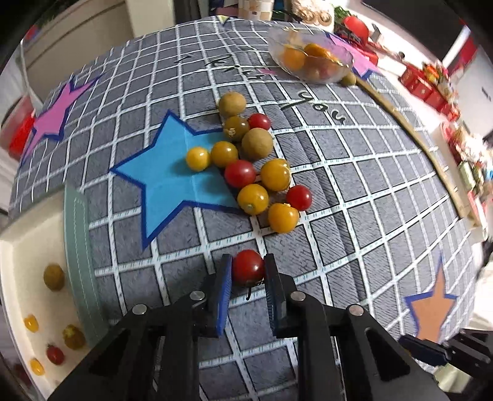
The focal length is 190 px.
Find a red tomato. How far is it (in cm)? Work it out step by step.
Position in the image: (298, 196)
Opposite edges: (288, 190), (311, 204)
Span in the image = sqrt((311 - 288)**2 + (204 - 190)**2) = 27 px
Actual span ~ 2.0 cm
Distance from the camera = focal length * actual span / span in the image = 190 * 2.0 / 27 = 14.1 cm
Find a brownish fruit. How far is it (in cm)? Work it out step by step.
Position in the image: (257, 144)
Opposite edges: (242, 148), (272, 138)
Span in the image = sqrt((272 - 242)**2 + (148 - 138)**2) = 32 px
Actual span ~ 2.5 cm
Distance from the camera = focal length * actual span / span in the image = 190 * 2.5 / 32 = 14.8 cm
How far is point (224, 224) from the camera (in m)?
0.140
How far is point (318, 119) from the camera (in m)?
0.183
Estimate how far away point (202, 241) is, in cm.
13.5
